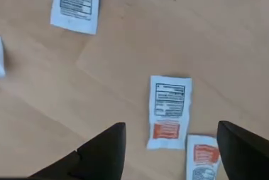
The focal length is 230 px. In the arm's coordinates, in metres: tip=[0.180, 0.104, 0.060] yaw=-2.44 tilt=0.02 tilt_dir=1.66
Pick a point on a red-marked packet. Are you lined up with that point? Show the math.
Red-marked packet: at (168, 112)
Where the gripper would land: (163, 83)
Gap right in the image ~ 0.004 m
Gap up in the image ~ -0.023 m
Image right, in the arm's axes = (cos(yaw), sin(yaw)) = (cos(-2.44), sin(-2.44)) = (-0.764, -0.645)
Image up, in the arm's axes = (-sin(yaw), cos(yaw)) = (0.645, -0.764)
Move = gap right * image right + gap up * image up = 0.004 * (-0.764, -0.645) + (-0.023) * (0.645, -0.764) = (-0.018, 0.015) m
New position = tip + move = (0.180, 0.104) + (-0.018, 0.015) = (0.162, 0.119) m
Length of the move = sqrt((-0.018)**2 + 0.015**2) = 0.023 m
Lined up (within 0.02 m)? 0.023 >= 0.02, so no
